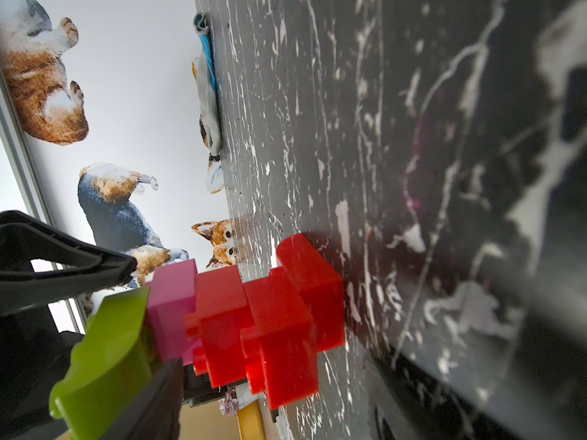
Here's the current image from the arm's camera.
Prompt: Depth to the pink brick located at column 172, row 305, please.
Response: approximately 4.3 in

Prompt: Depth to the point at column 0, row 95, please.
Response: approximately 20.2 in

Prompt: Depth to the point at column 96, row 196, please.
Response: approximately 24.8 in

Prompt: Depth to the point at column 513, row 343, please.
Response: approximately 2.1 in

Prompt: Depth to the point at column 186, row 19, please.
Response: approximately 23.4 in

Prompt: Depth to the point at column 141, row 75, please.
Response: approximately 23.5 in

